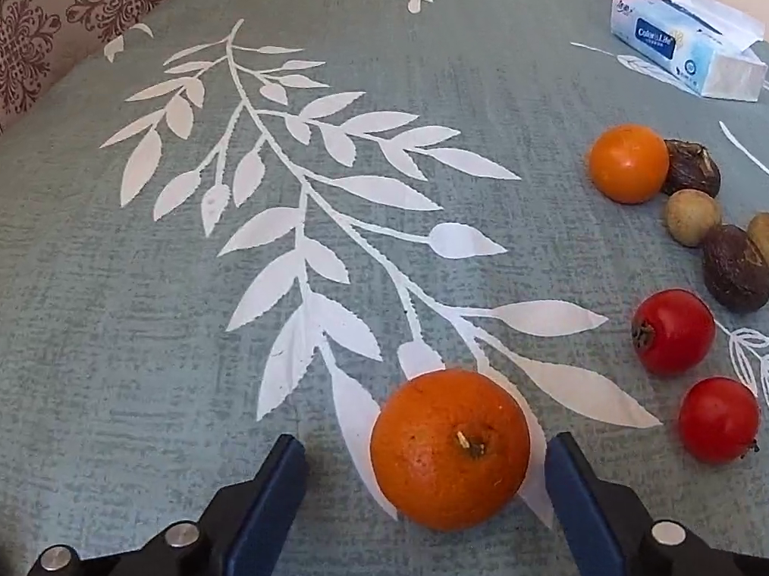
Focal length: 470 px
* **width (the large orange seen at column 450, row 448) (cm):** 4
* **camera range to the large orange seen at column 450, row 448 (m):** 0.10
